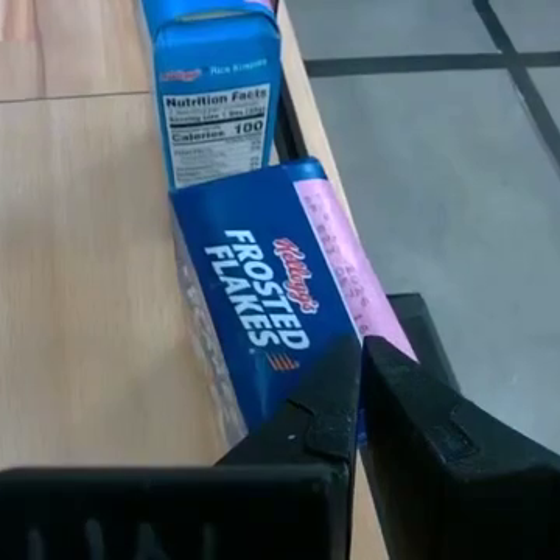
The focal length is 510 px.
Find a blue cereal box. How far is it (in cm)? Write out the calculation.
Pixel: (215, 47)
Opposite edges: (156, 95), (280, 73)
Size in the image = √((280 − 156)² + (95 − 73)²) = 126 px
True size ≈ 4.1 cm
Depth = focal length × true size / size in the image = 510 × 4.1 / 126 = 16.6 cm
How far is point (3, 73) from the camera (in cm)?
32.7
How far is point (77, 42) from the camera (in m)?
0.349
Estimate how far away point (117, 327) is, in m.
0.228
